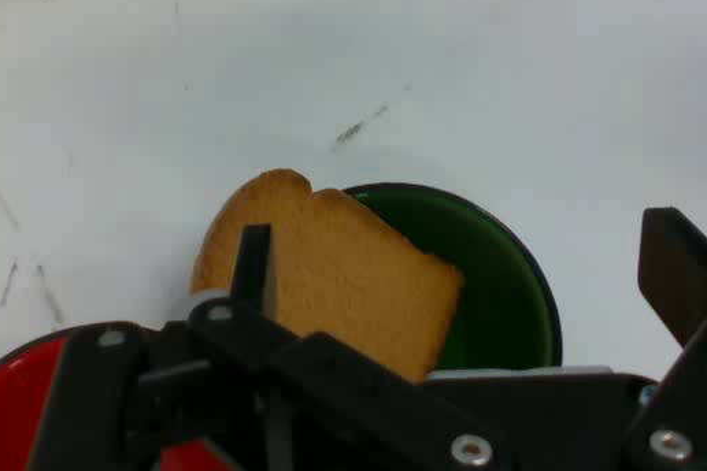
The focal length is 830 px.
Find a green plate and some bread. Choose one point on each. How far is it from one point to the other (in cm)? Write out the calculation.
Green plate: pixel (507, 322), depth ≈ 42.1 cm
Bread: pixel (355, 282), depth ≈ 40.7 cm
Difference across the image ≈ 8.1 cm
Depth difference = 42.1 − 40.7 = 1.4 cm
Total distance = √(difference across the image² + depth difference²) = √(8.1² + 1.4²) = 8.2 cm
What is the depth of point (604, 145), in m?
0.505
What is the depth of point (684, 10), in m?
0.556
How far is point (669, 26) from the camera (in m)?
0.550
